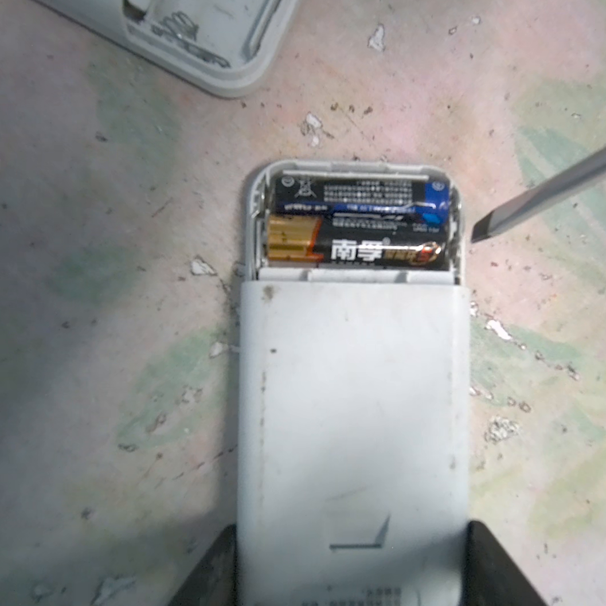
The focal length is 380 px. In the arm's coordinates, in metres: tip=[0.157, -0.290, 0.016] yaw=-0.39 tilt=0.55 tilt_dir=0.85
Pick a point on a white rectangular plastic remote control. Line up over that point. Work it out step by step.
White rectangular plastic remote control: pixel (352, 406)
Spot straight below the gripper: (347, 541)
Offset right in the image ≈ -0.001 m
Offset up in the image ≈ 0.032 m
Image right, in the arm's axes = (cos(yaw), sin(yaw)) = (cos(-0.39), sin(-0.39)) = (0.925, -0.380)
Image up, in the arm's axes = (-sin(yaw), cos(yaw)) = (0.380, 0.925)
Move = offset right · image right + offset up · image up = -0.001 · (0.925, -0.380) + 0.032 · (0.380, 0.925) = (0.011, 0.030) m
Goal = tip + move = (0.157, -0.290) + (0.011, 0.030) = (0.168, -0.260) m
Length of the move = √(0.011² + 0.030²) = 0.032 m
Already lined up (within 0.02 m)? 0.032 ≥ 0.02, so no
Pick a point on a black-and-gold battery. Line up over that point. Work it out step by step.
Black-and-gold battery: pixel (352, 245)
Spot straight below the gripper: (347, 541)
Offset right in the image ≈ 0.000 m
Offset up in the image ≈ 0.067 m
Image right, in the arm's axes = (cos(yaw), sin(yaw)) = (cos(-0.39), sin(-0.39)) = (0.925, -0.380)
Image up, in the arm's axes = (-sin(yaw), cos(yaw)) = (0.380, 0.925)
Move = offset right · image right + offset up · image up = 0.000 · (0.925, -0.380) + 0.067 · (0.380, 0.925) = (0.025, 0.062) m
Goal = tip + move = (0.157, -0.290) + (0.025, 0.062) = (0.182, -0.228) m
Length of the move = √(0.025² + 0.062²) = 0.067 m
Already lined up (within 0.02 m)? 0.067 ≥ 0.02, so no
